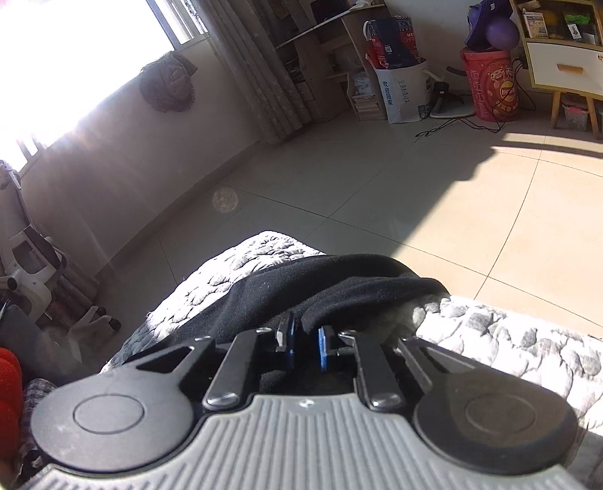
closer: the grey quilted bed cover at <509, 339> or the tiled floor at <377, 181>: grey quilted bed cover
depth of the black sleeve at <320, 279> (centimetres): 15.7
pixel <413, 160> range from camera (centimetres): 103.1
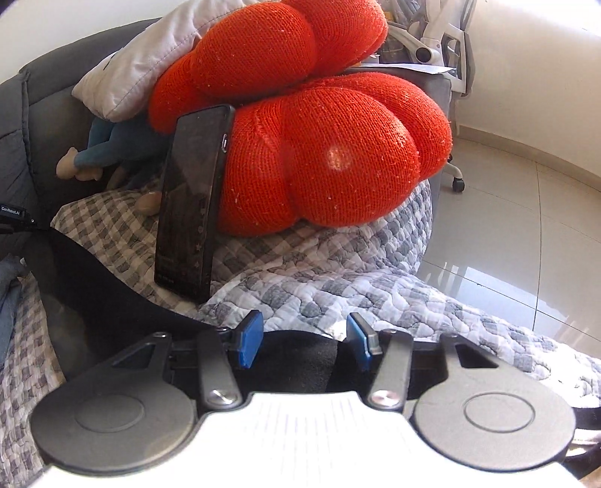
closer: pixel <326, 137> or pixel <486, 124>: pixel <326, 137>
depth of pixel <82, 173> (centimetres): 37.8
pixel <364, 264> range from camera (centimetres): 27.7
